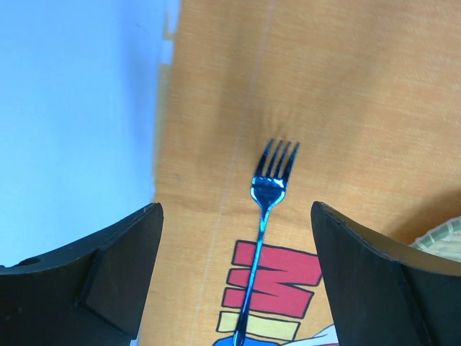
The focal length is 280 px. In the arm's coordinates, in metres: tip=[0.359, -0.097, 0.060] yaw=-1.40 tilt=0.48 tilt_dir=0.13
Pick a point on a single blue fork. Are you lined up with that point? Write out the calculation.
Single blue fork: pixel (274, 174)
Where the gripper would land: (235, 176)
Error right in the picture: about 0.026 m
Error up in the picture: about 0.003 m
Picture right, in the arm's axes = (cos(yaw), sin(yaw)) = (cos(-1.40), sin(-1.40)) = (0.170, -0.985)
Picture up, in the arm's axes = (-sin(yaw), cos(yaw)) = (0.985, 0.170)
Move = error right * picture right + error up * picture up = 0.026 * (0.170, -0.985) + 0.003 * (0.985, 0.170) = (0.007, -0.025) m
New position = tip + move = (0.359, -0.097) + (0.007, -0.025) = (0.366, -0.122) m
Distance to move = sqrt(0.007^2 + (-0.025)^2) = 0.026 m
Lined up (within 0.02 m)? 0.026 >= 0.02, so no
